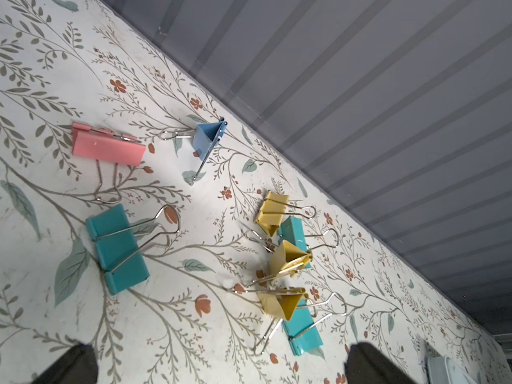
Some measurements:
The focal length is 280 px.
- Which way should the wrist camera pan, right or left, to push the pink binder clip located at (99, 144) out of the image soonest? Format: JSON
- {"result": "right"}
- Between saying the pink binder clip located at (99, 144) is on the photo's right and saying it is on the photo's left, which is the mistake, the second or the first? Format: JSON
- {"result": "the first"}
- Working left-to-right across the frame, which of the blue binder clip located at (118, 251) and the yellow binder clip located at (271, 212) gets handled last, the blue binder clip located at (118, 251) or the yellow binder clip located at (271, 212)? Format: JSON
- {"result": "the yellow binder clip"}
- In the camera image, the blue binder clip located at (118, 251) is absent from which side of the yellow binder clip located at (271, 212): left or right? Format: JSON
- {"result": "right"}
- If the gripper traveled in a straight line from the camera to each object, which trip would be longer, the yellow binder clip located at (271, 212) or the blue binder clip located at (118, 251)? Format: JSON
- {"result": "the yellow binder clip"}
